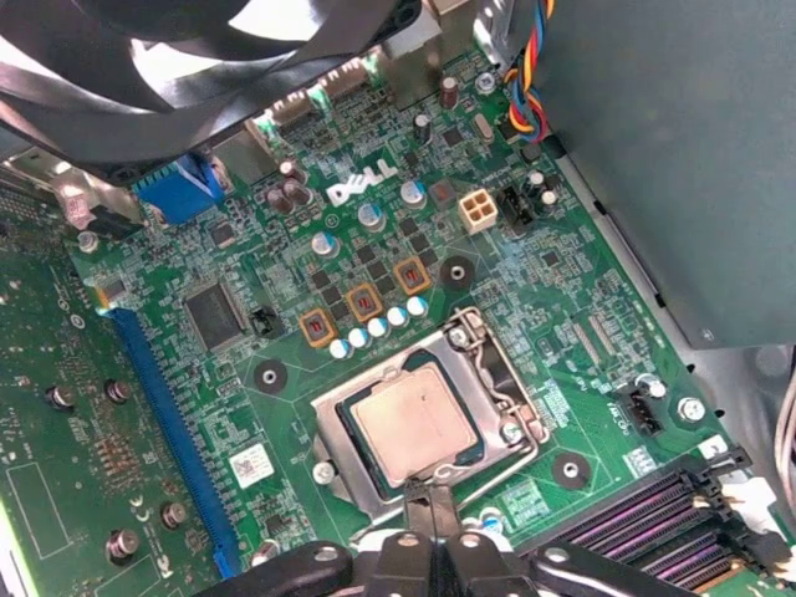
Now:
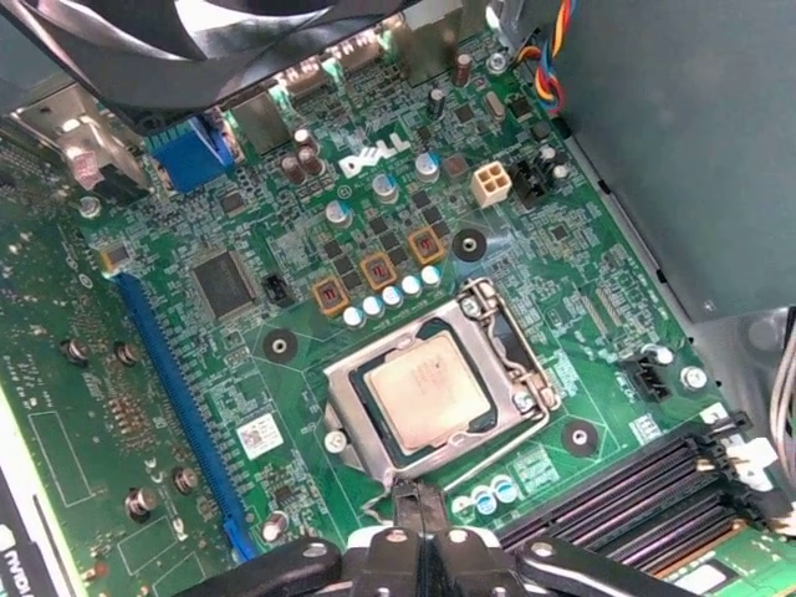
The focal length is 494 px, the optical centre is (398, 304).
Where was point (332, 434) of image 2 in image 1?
[320, 465]
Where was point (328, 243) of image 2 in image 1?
[316, 273]
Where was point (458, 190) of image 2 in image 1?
[446, 217]
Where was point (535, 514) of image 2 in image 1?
[524, 547]
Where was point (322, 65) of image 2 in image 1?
[308, 92]
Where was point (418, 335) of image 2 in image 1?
[404, 366]
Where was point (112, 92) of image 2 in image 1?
[80, 151]
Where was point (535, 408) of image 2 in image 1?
[524, 440]
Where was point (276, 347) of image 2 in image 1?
[266, 378]
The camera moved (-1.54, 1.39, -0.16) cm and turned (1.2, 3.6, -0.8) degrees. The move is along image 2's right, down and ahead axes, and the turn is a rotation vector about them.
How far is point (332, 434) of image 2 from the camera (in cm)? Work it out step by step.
Match in image 1: (320, 465)
Lens distortion: small
With the camera's turn undone = (320, 465) rotated by (-1.2, -3.6, 0.8) degrees = (285, 477)
Disparity in x = 285 − 332 = -47 px
Pixels from centre = 285 − 398 = -113 px
Depth = (focal length × move right − pixels from centre × move ahead) ÷ disparity = (494 × (-1.54) − (-113) × (-0.16)) ÷ (-47) = (-760.76 − 18.08) ÷ (-47) = -778.84 ÷ (-47) = 16.6 cm
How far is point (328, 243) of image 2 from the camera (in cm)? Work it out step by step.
Match in image 1: (316, 273)
Lens distortion: small
With the camera's turn undone = (316, 273) rotated by (-1.2, -3.6, 0.8) degrees = (284, 282)
Disparity in x = 284 − 328 = -44 px
Pixels from centre = 284 − 398 = -114 px
Depth = (focal length × move right − pixels from centre × move ahead) ÷ disparity = (494 × (-1.54) − (-114) × (-0.16)) ÷ (-44) = (-760.76 − 18.24) ÷ (-44) = -779 ÷ (-44) = 17.7 cm
